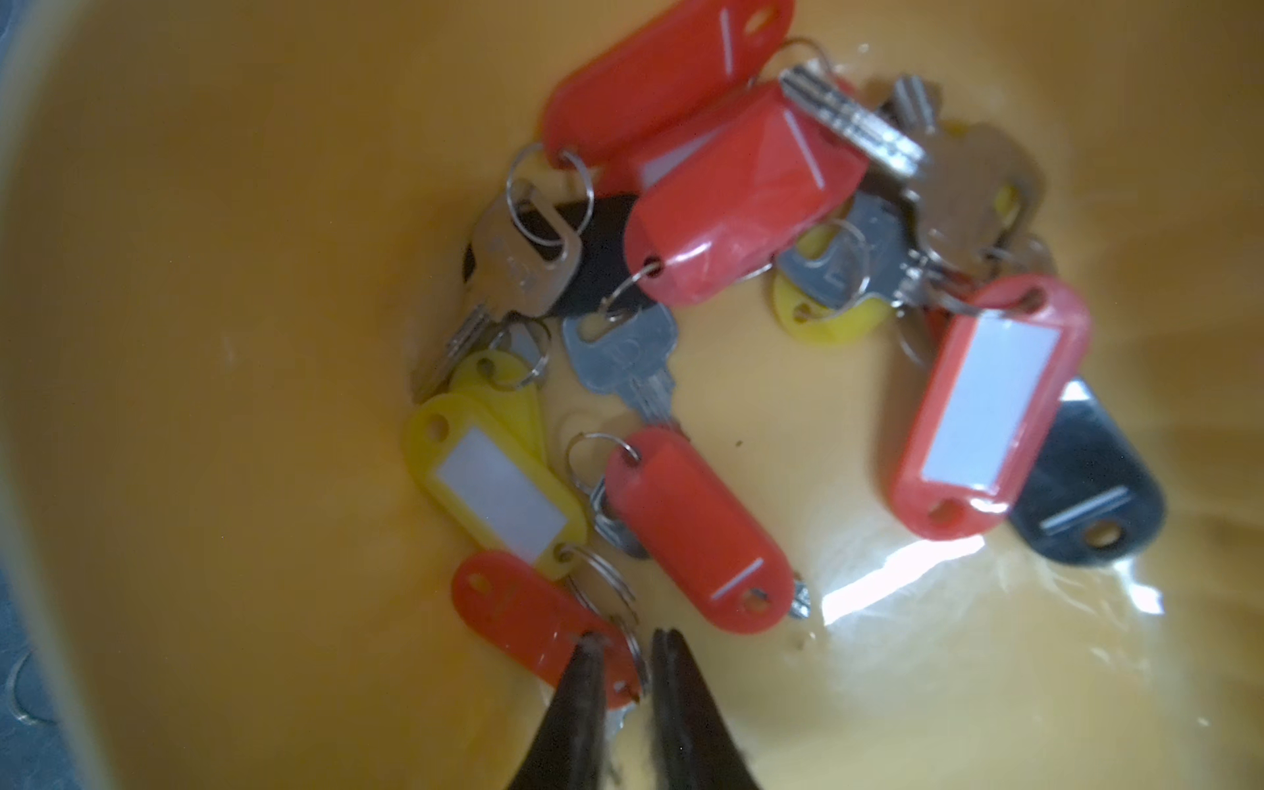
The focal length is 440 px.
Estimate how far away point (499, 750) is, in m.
0.09
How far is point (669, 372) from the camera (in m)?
0.10
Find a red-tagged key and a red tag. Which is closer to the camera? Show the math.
Red-tagged key: pixel (1007, 363), depth ≈ 7.9 cm
Red tag: pixel (511, 604), depth ≈ 9.9 cm
Compare the depths: 7.9 < 9.9
Closer: red-tagged key
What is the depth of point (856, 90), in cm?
8.5
